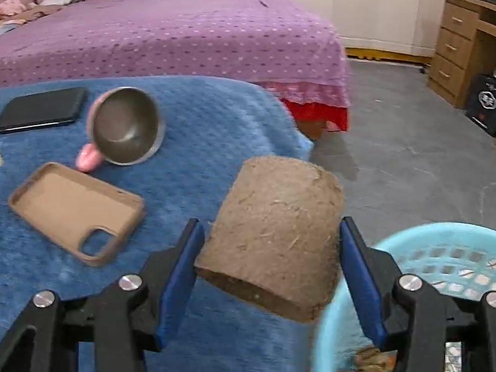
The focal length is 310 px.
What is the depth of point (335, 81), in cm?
102.2
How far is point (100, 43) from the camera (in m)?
0.912
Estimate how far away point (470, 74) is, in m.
1.630
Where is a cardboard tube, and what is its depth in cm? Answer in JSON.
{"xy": [271, 251], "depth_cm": 9.5}
